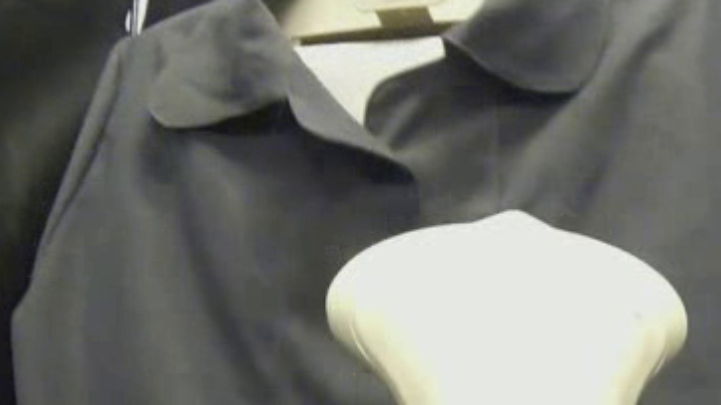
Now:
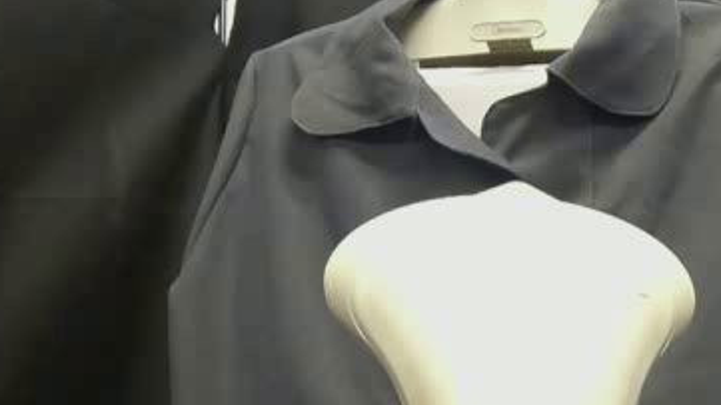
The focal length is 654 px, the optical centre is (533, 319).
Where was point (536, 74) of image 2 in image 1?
[432, 47]
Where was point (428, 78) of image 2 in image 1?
[305, 57]
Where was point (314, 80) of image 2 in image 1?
[177, 64]
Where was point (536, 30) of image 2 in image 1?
out of view
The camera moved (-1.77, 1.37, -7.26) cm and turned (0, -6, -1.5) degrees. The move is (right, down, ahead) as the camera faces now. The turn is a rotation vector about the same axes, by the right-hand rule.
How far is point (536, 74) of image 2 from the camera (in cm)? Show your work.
Match in image 1: (432, 47)
Lens distortion: too large to triangulate
Estimated depth ≈ 39.6 cm
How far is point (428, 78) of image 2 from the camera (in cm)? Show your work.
Match in image 1: (305, 57)
Lens distortion: too large to triangulate
Estimated depth ≈ 40.6 cm
